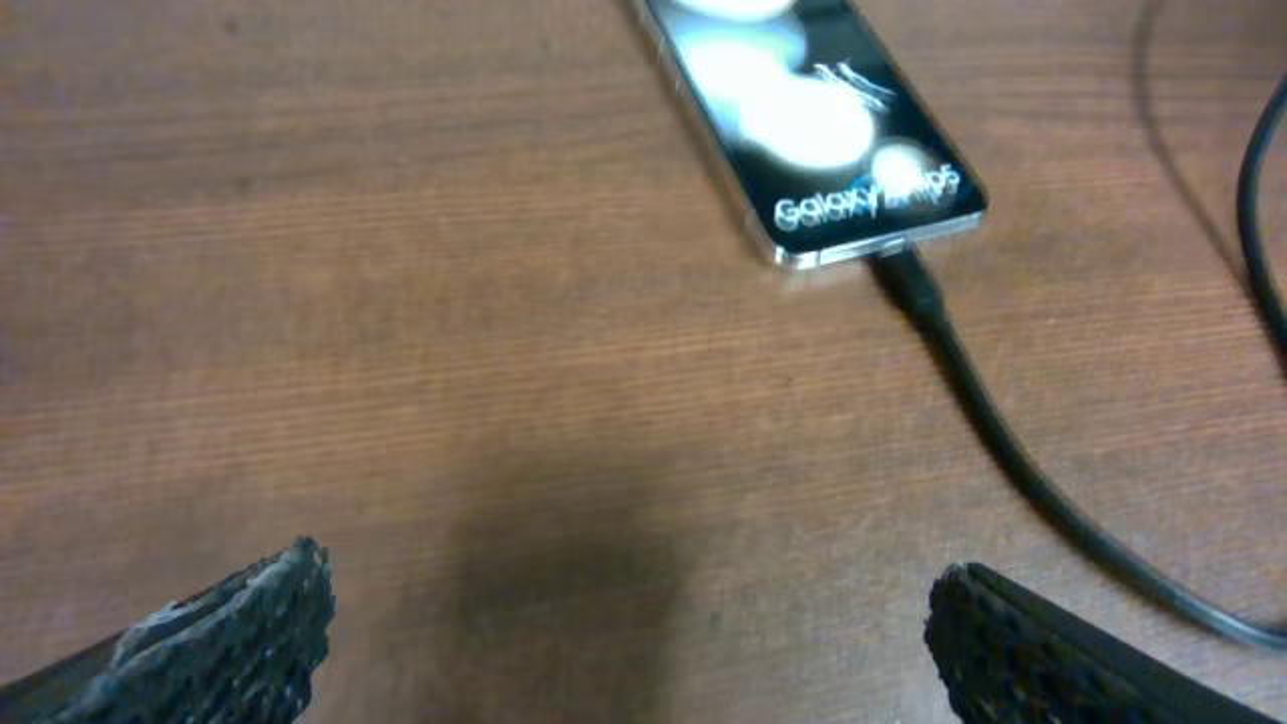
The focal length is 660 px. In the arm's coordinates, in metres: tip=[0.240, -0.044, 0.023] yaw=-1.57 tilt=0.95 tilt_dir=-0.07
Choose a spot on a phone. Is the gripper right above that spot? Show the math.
Phone: pixel (851, 177)
Where the gripper would land: (619, 622)
Offset right in the image ≈ 0.061 m
Offset up in the image ≈ 0.117 m
Image right, in the arm's axes = (cos(yaw), sin(yaw)) = (cos(-1.57), sin(-1.57)) = (0.001, -1.000)
Image up, in the arm's axes = (-sin(yaw), cos(yaw)) = (1.000, 0.001)
Move = offset right × image right + offset up × image up = 0.061 × (0.001, -1.000) + 0.117 × (1.000, 0.001) = (0.117, -0.061) m
New position = tip + move = (0.240, -0.044) + (0.117, -0.061) = (0.357, -0.105) m
Distance to move = √(0.117² + (-0.061)²) = 0.132 m
Lined up (within 0.02 m)? 0.132 ≥ 0.02, so no
